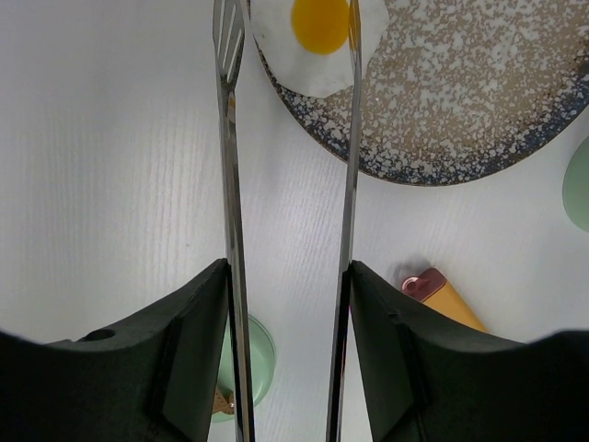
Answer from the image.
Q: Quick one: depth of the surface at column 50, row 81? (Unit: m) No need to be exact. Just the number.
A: 0.24
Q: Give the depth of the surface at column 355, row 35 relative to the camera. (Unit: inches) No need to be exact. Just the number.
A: 9
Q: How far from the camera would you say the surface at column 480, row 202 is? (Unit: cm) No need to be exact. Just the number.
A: 30
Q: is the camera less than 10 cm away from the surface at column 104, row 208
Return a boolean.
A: false
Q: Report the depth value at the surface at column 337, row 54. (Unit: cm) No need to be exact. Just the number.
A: 23
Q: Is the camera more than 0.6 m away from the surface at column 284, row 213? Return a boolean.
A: false
